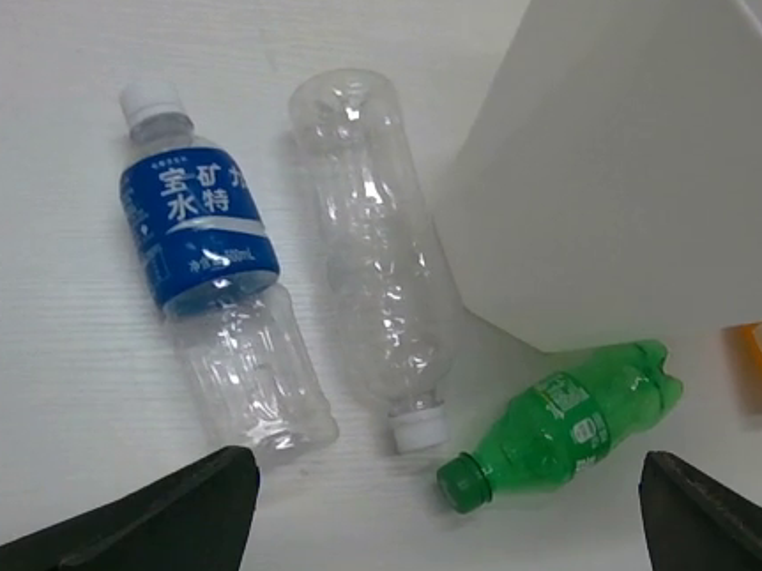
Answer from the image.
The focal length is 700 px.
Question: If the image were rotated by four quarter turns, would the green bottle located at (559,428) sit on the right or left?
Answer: Right.

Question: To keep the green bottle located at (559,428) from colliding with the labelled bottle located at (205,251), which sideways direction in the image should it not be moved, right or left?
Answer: Left.

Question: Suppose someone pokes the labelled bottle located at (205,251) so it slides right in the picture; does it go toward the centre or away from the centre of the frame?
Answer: Toward the centre.

